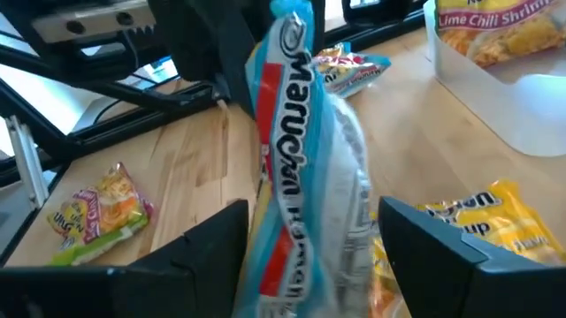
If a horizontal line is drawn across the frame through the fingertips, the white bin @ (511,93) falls above it.
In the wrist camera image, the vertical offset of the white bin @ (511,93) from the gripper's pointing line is 1.1 inches up.
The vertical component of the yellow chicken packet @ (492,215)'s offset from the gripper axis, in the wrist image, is 1.7 inches down.
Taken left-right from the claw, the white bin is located 6.3 inches to the right.
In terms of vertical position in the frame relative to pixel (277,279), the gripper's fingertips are further up.
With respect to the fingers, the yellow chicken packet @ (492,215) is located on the right.
